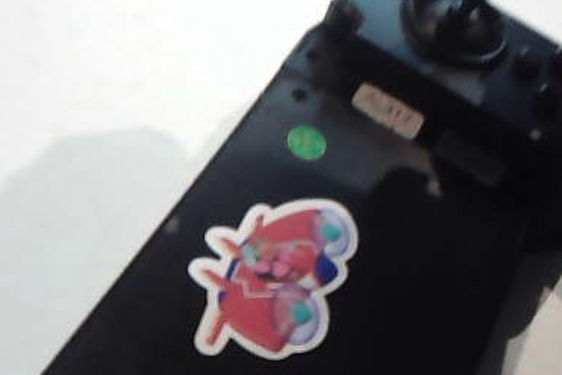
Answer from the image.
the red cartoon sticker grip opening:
3.6 cm
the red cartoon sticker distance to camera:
15.1 cm
